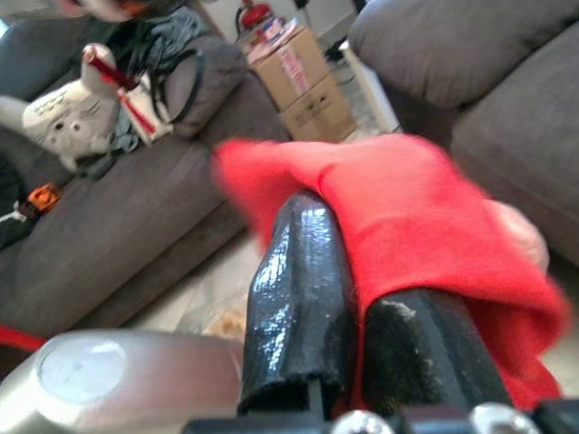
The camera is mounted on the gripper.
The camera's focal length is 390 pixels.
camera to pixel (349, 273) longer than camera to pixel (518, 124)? no
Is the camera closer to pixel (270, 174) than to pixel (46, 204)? yes
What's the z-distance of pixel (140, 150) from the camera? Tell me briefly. Pixel (140, 150) has a depth from the camera of 1002mm.
